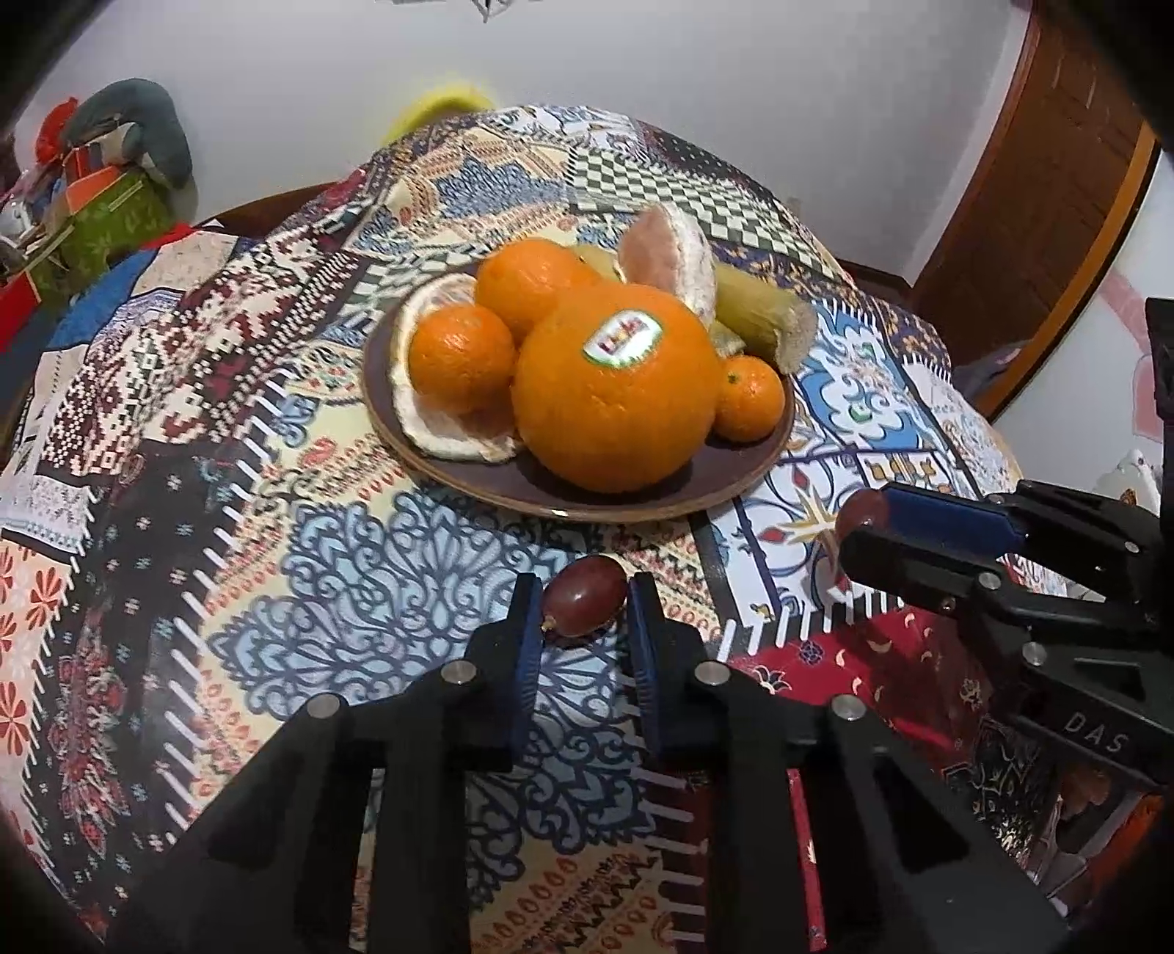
(1) From the patchwork cloth at [246, 558], is the mandarin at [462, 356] down or up in the frame?
Solution: up
(2) what sideways direction should the patchwork cloth at [246, 558] move in to be centred in the image horizontally?
Solution: right
(3) Which direction, right or left, would a robot push the mandarin to get it to the brown plate at [719, 472]?
Solution: right
(4) Could you check if the patchwork cloth at [246, 558] is to the left or right of the large orange at [617, 379] in this image?
Solution: left
